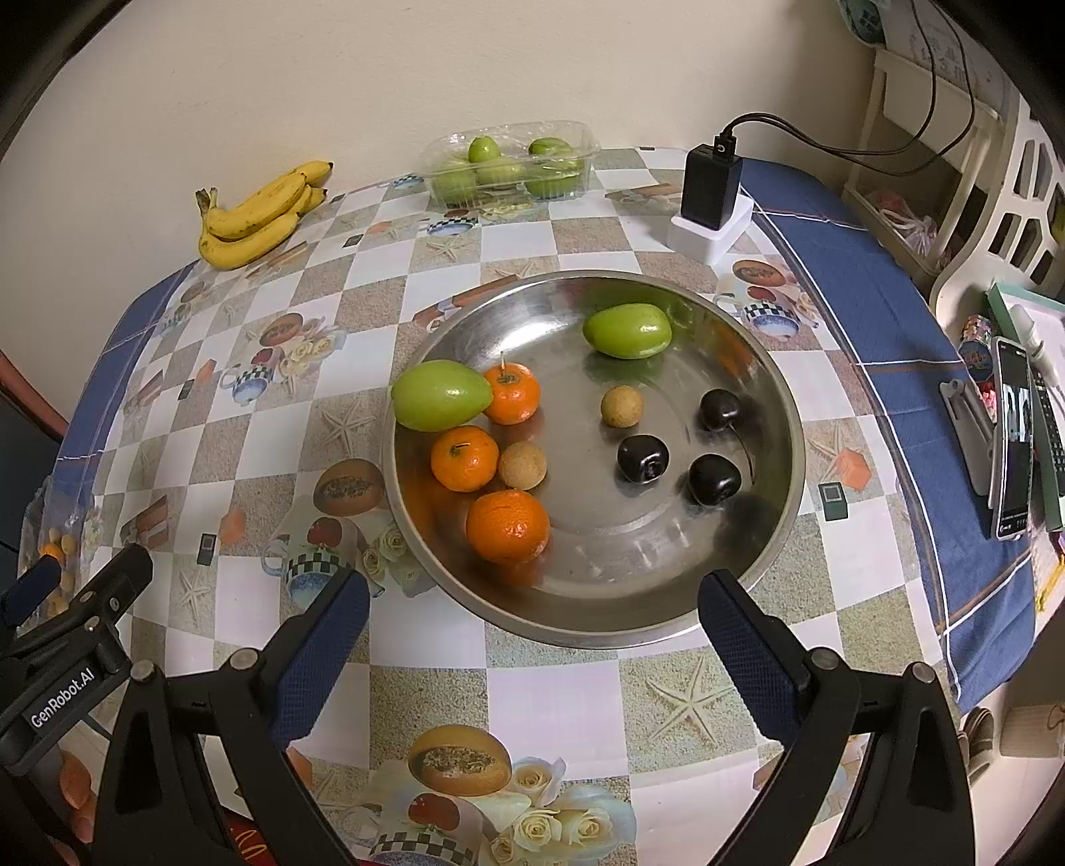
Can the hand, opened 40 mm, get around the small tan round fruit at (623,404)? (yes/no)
Yes
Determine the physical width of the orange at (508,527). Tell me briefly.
40 mm, roughly.
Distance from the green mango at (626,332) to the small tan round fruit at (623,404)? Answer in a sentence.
The distance is about 51 mm.
